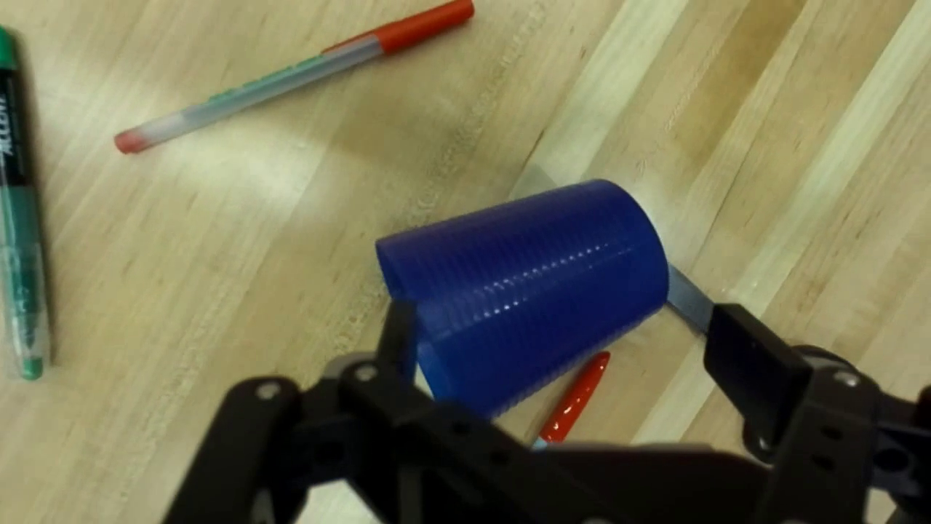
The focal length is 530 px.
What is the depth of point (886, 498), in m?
0.339
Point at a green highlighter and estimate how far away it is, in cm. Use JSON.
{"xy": [22, 217], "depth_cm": 20.4}
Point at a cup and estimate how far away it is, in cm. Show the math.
Position in the image: (524, 284)
Edge pixels: (508, 202), (557, 378)
Apparent size = sqrt((557 - 508)^2 + (378 - 202)^2) = 183 px
Actual size ≈ 6.5 cm
Distance from the camera = focal length * actual size / apparent size = 530 * 6.5 / 183 = 18.8 cm
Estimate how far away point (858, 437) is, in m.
0.090
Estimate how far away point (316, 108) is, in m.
0.225
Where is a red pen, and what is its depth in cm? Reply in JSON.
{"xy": [290, 81], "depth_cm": 21.6}
